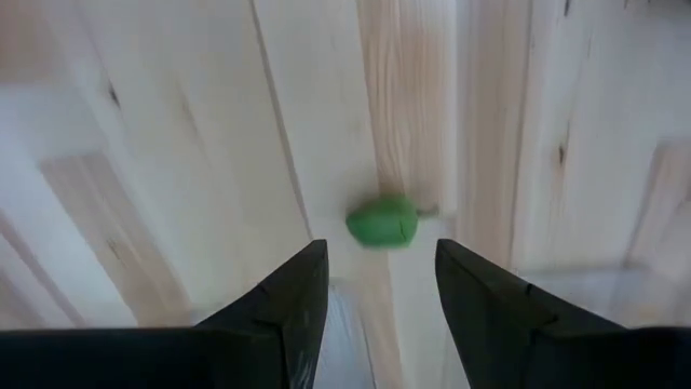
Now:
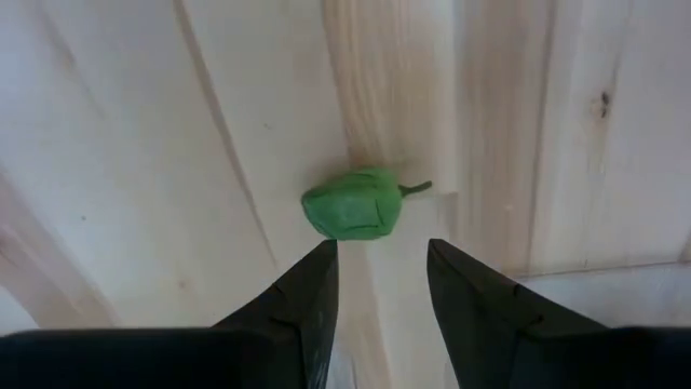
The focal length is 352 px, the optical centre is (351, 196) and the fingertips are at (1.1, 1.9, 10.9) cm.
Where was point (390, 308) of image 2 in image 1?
[404, 301]
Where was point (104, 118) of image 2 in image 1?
[207, 156]
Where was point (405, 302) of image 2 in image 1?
[416, 296]
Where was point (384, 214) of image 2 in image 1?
[407, 230]
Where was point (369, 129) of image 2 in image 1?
[395, 169]
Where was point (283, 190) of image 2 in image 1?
[330, 209]
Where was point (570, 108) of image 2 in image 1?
[538, 156]
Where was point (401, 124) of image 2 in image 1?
[418, 166]
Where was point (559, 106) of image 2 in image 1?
[530, 155]
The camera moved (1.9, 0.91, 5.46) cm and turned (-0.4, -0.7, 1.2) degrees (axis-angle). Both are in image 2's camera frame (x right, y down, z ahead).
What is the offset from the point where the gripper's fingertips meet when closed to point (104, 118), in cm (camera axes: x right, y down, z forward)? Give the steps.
In image 1: (207, 156)
Lens distortion: small
Without the rotation = (207, 156) rotated by (0.4, 0.7, -1.2) degrees = (211, 157)
Parallax in x = 211 − 104 = 107 px
Pixels from centre = 211 − 351 = -140 px
Depth = (focal length × move right − pixels from centre × move ahead) / parallax = (352 × 1.9 − (-140) × 5.46) / 107 = (668.8 − (-764.4)) / 107 = 1433.2 / 107 = 13.4 cm
Right of the camera = (x − centre x) × depth / focal length = (104 − 351) × 13.4 / 352 = -9.4 cm
Down from the camera = (y − centre y) × depth / focal length = (118 − 196) × 13.4 / 352 = -3.0 cm
From the fingertips = (right, down, depth) − fingertips = (-9.4, -3.0, 13.4) − (1.1, 1.9, 10.9) = (-10.5, -4.9, 2.5) cm
If I closed now, would that point be between the fingertips? no
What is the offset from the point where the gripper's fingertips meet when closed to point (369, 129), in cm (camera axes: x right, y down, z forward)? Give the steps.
In image 1: (395, 169)
Lens distortion: small
Without the rotation = (395, 169) rotated by (0.4, 0.7, -1.2) degrees = (399, 166)
Parallax in y = 166 − 129 = 37 px
Pixels from centre = 166 − 196 = -30 px
Depth = (focal length × move down − pixels from centre × move ahead) / parallax = (352 × 0.91 − (-30) × 5.46) / 37 = (320.32 − (-163.8)) / 37 = 484.12 / 37 = 13.1 cm
Right of the camera = (x − centre x) × depth / focal length = (369 − 351) × 13.1 / 352 = 0.7 cm
Down from the camera = (y − centre y) × depth / focal length = (129 − 196) × 13.1 / 352 = -2.5 cm
From the fingertips = (right, down, depth) − fingertips = (0.7, -2.5, 13.1) − (1.1, 1.9, 10.9) = (-0.4, -4.4, 2.2) cm
If I closed now, would that point be between the fingertips? no
